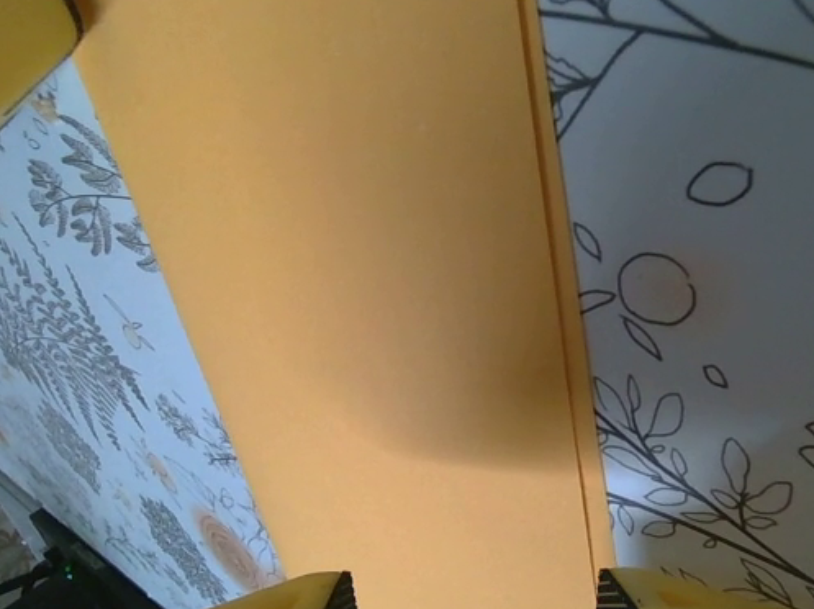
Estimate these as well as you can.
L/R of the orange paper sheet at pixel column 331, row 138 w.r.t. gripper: Left.
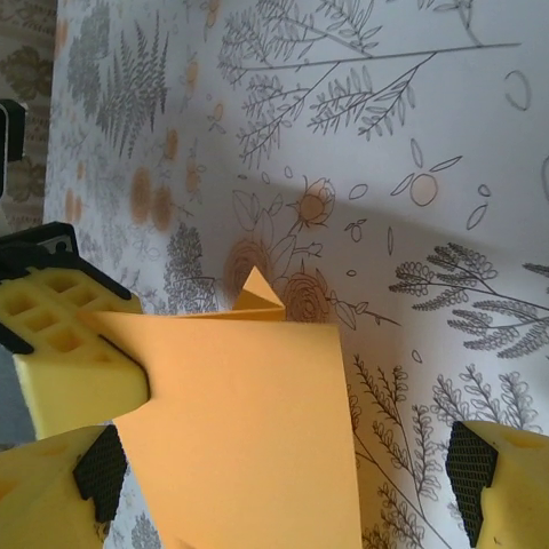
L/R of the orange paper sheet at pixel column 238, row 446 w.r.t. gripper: Left.
